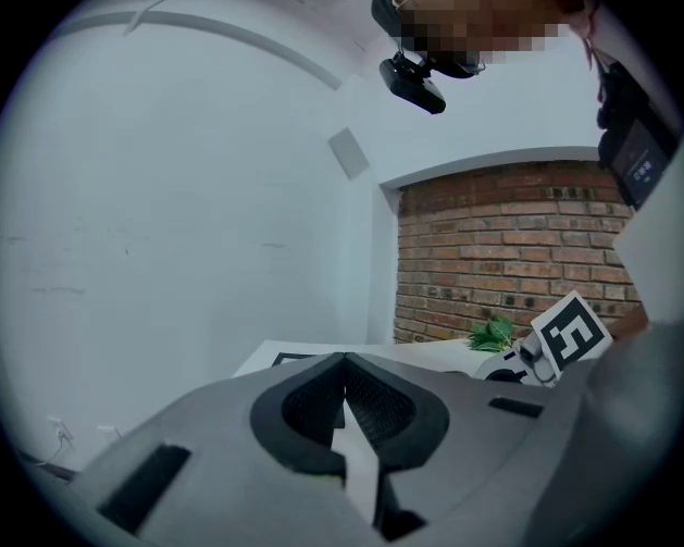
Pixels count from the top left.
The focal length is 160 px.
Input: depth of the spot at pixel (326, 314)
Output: about 0.730 m
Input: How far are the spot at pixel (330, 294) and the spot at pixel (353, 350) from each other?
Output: about 0.329 m
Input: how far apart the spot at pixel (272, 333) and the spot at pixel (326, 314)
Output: about 0.255 m
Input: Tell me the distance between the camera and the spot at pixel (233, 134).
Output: about 0.415 m
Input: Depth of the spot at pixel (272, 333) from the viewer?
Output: about 0.561 m
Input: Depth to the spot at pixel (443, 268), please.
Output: about 0.650 m
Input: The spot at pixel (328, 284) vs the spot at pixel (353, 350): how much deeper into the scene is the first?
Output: about 0.281 m
